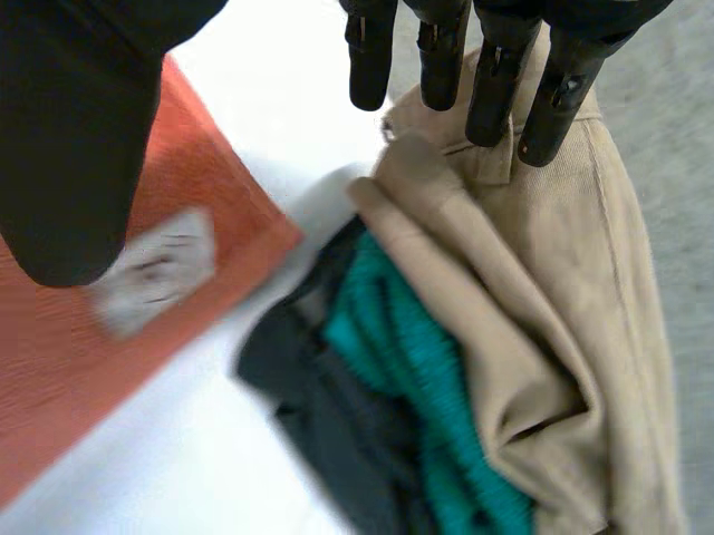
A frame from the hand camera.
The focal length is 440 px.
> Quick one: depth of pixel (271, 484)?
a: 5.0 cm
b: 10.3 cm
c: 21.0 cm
c
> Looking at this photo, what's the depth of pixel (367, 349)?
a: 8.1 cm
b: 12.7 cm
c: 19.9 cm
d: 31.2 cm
c
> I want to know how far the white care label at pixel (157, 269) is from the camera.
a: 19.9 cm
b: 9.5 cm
a
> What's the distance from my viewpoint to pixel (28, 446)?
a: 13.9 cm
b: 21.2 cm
a
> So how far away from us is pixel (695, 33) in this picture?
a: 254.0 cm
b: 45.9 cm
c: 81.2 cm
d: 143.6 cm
b
